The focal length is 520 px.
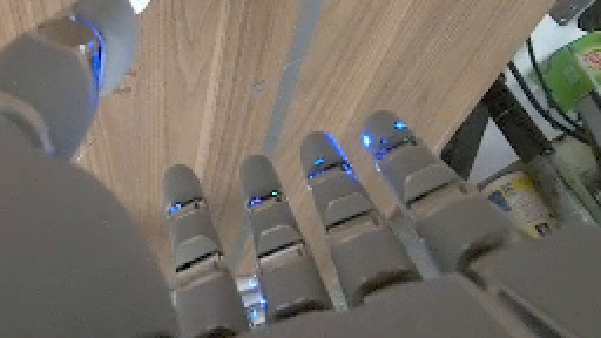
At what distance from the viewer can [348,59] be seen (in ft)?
1.666

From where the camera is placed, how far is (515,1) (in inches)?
21.28

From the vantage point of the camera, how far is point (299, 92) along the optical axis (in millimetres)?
520

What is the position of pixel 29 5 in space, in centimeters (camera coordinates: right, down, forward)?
(-18.8, -10.6, 33.0)

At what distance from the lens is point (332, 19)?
46.1 cm

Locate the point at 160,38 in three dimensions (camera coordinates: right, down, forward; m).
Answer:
(-0.111, -0.096, 0.402)

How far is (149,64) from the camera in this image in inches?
16.36

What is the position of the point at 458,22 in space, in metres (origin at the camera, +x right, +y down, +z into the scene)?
(0.133, -0.122, 0.529)

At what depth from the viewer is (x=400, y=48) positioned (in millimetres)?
524

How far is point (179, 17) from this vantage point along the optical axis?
0.393m

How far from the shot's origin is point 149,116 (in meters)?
0.464

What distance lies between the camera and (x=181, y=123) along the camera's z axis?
490mm
